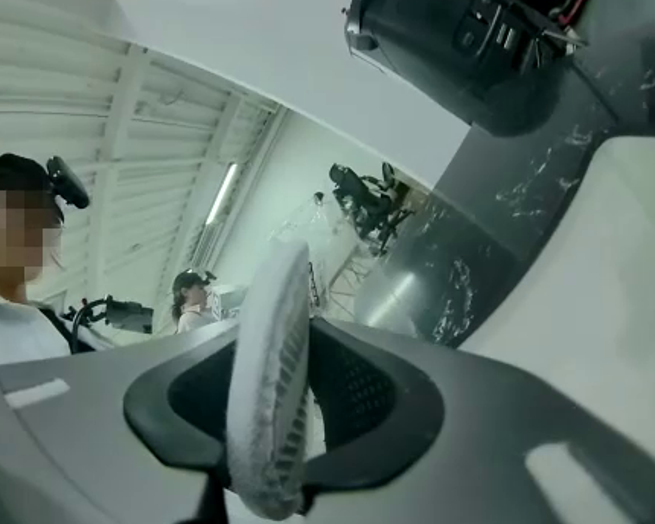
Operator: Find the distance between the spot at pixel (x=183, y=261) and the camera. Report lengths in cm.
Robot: approx. 400.6 cm
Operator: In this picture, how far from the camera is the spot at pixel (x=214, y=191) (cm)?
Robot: approx. 322.1 cm
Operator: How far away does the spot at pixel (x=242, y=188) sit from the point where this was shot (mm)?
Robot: approx. 4173 mm
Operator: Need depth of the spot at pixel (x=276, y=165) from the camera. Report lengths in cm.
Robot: approx. 404.6 cm
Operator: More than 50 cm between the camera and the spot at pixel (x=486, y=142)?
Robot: nope
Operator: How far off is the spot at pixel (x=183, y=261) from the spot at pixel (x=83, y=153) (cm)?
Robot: approx. 318.2 cm
